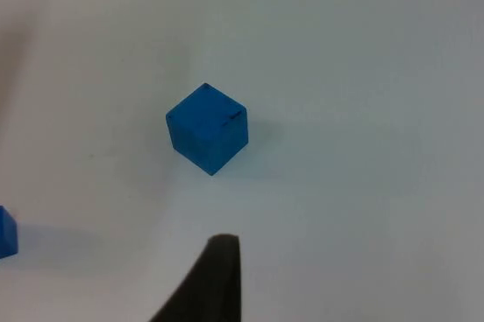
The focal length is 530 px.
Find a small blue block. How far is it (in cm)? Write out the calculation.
Position in the image: (208, 124)
Edge pixels: (183, 99), (234, 154)
Size in pixels = sqrt((234 - 183)^2 + (154 - 99)^2) = 75 px
Real size ≈ 6.7 cm
Distance from the camera = focal length * real size / size in pixels = 530 * 6.7 / 75 = 47.3 cm
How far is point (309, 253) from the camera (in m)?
0.42
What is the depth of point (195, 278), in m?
0.10
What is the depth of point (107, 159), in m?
0.48
